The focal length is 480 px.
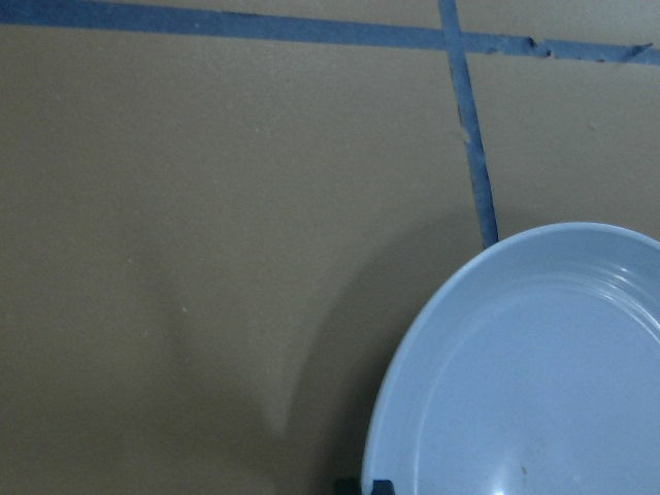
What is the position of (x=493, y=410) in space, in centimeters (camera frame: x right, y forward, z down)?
(6.7, 19.6, 6.6)

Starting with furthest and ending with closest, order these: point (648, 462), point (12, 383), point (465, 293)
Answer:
point (648, 462), point (465, 293), point (12, 383)

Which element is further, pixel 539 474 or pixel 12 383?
pixel 539 474

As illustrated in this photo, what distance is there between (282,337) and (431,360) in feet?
0.20

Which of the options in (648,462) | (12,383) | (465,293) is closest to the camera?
(12,383)

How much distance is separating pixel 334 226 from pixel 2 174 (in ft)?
0.37

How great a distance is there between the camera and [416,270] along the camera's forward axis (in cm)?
20.2

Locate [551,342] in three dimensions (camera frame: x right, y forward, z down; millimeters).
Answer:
(97, 209, 41)

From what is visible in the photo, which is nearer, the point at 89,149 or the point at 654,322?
the point at 89,149

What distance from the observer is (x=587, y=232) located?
19.8 centimetres

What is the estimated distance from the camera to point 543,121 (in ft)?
0.79

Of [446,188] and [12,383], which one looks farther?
[446,188]

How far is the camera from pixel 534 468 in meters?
0.20

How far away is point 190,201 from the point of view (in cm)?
17.0

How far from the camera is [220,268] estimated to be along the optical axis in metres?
0.17

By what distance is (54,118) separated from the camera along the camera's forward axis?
15.6 centimetres

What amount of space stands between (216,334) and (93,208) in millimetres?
59

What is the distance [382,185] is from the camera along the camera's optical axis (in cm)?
20.0

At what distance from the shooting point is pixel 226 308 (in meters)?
0.17

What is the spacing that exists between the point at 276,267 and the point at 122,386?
0.07 m

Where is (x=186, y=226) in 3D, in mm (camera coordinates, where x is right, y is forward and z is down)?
(-51, 169, -8)

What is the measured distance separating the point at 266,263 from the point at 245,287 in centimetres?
1.2

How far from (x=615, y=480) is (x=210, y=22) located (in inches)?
9.91
